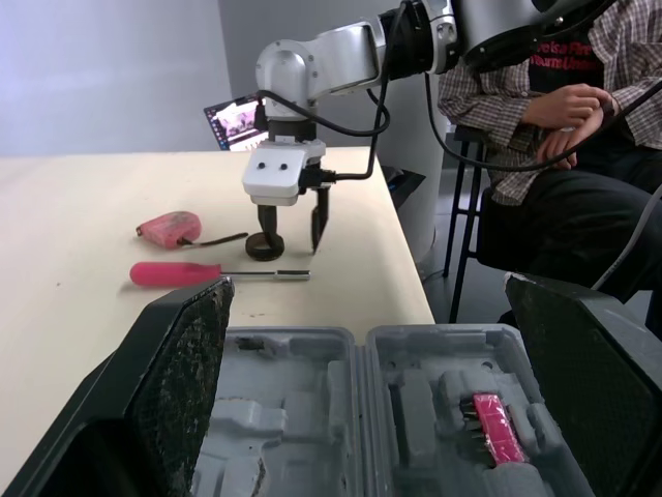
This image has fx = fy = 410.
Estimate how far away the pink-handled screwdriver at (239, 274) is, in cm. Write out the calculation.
True size: about 17.5 cm
Edges: (129, 274), (309, 274)
Size in the image = 309 - 129 = 180 px
Distance = focal length * true size / size in the image = 410 * 17.5 / 180 = 39.9 cm
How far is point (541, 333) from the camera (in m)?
0.087
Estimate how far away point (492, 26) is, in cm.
30.5
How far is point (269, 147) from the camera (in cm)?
36.3
